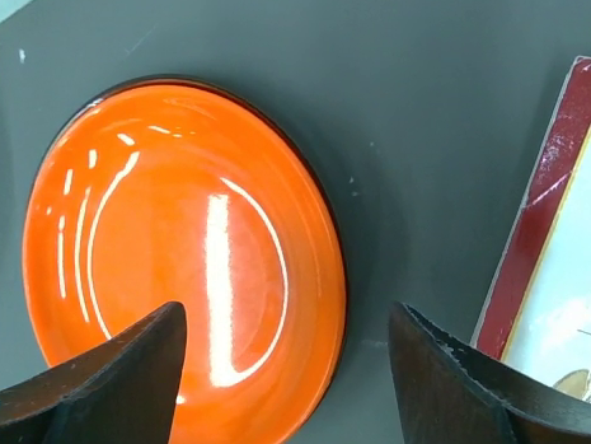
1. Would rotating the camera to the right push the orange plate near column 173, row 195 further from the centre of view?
yes
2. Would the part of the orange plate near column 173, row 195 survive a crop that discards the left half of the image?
no
